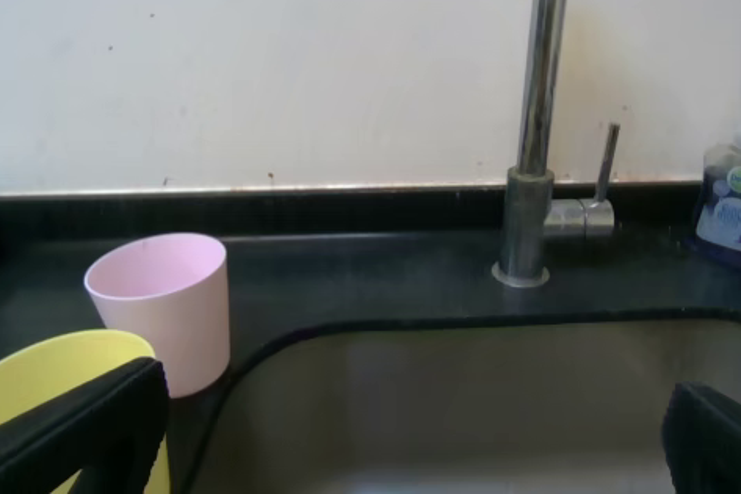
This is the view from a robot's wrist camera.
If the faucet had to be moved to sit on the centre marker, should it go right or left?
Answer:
left
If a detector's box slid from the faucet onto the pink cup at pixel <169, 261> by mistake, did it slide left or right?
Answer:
left
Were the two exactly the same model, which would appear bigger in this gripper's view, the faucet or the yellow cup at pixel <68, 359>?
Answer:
the yellow cup
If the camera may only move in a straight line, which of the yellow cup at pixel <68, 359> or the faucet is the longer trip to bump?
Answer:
the faucet
